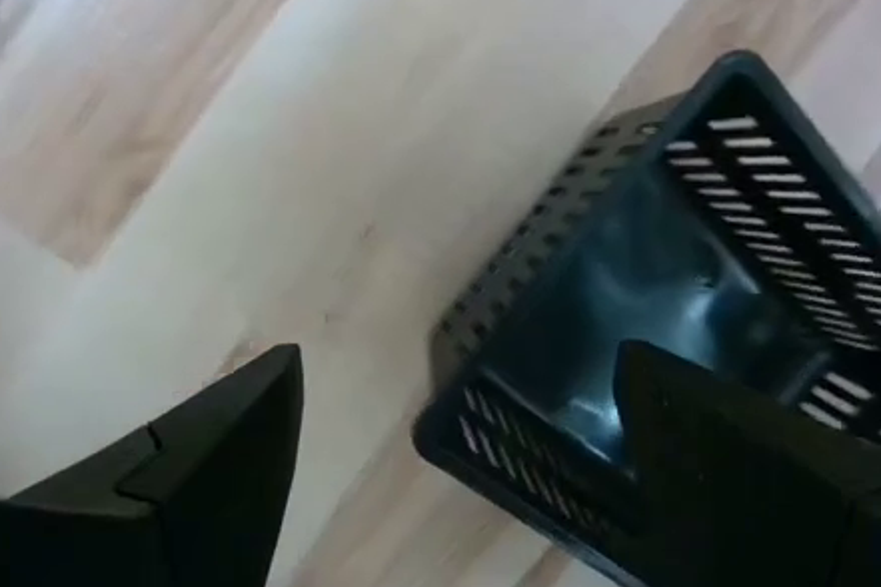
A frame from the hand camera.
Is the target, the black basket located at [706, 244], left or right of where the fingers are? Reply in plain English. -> The black basket located at [706, 244] is positioned to the gripper's right.
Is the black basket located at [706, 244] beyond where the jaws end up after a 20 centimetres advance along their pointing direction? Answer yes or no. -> no
